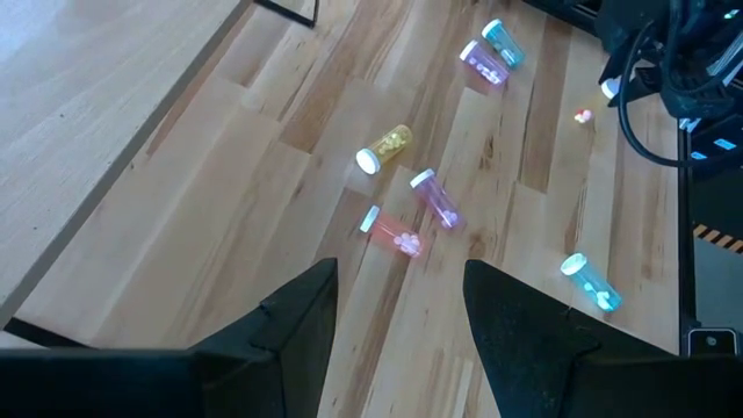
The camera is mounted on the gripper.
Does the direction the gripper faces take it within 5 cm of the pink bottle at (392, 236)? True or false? false
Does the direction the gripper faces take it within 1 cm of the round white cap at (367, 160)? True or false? false
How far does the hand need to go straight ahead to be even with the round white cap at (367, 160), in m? 0.281 m
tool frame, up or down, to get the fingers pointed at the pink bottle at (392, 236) down
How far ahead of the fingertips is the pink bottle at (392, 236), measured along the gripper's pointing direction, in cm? 24.8 cm
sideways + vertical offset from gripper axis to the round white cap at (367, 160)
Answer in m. left 0.018 m, down 0.026 m
